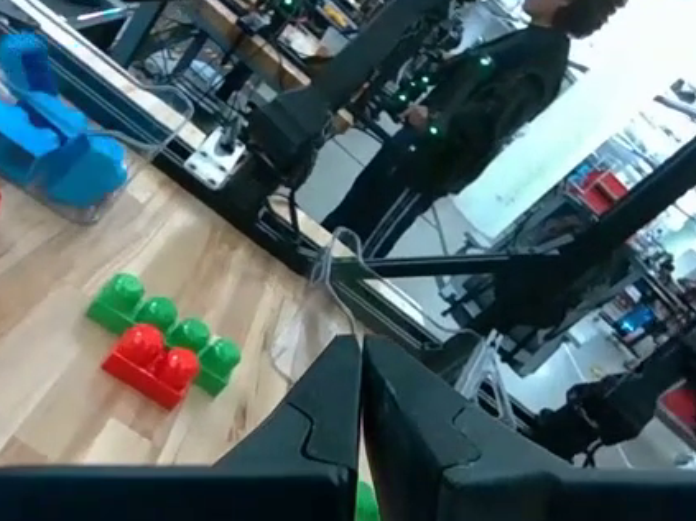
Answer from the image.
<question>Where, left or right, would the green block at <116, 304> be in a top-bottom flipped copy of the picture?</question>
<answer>left</answer>
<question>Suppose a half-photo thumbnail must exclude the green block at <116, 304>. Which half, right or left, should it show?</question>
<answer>right</answer>
